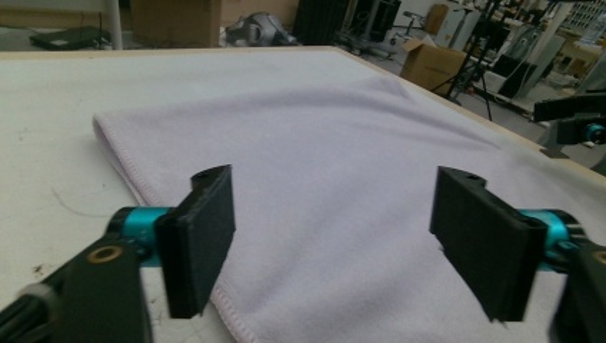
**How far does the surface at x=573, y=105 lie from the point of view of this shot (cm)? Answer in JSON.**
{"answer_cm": 35.0}

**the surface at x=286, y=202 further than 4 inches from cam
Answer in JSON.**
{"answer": true}

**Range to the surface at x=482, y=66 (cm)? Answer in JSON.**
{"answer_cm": 285.4}

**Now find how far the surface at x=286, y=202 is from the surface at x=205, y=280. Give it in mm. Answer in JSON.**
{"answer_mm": 136}

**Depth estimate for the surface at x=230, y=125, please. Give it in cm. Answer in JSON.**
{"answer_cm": 27.4}

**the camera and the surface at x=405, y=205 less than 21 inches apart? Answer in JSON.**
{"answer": true}

